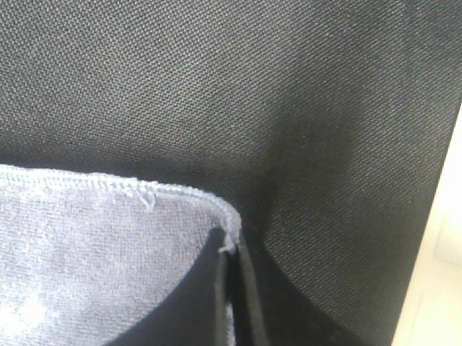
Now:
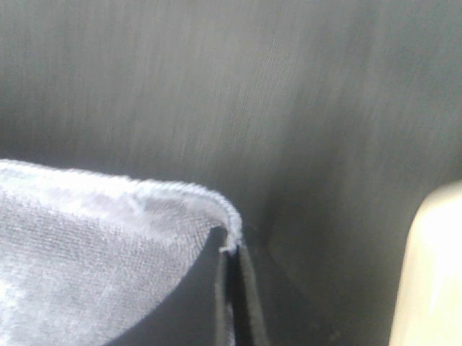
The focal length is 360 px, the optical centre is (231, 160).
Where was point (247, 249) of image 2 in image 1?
on the gripper
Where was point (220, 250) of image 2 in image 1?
on the gripper
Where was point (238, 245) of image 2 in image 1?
on the gripper
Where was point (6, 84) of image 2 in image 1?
out of view
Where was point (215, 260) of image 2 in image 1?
on the gripper
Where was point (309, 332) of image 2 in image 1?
on the gripper
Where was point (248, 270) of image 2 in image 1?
on the gripper
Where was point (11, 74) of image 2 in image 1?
out of view
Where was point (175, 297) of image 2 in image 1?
on the gripper
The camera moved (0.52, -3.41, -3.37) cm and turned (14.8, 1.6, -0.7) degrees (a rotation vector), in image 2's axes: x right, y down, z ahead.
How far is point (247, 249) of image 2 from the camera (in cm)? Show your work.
Same point in image 1: it moves with the camera, so can't triangulate
Estimated depth ≈ 9.9 cm
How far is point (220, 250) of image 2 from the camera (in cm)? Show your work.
Same point in image 1: it moves with the camera, so can't triangulate
Estimated depth ≈ 9.8 cm
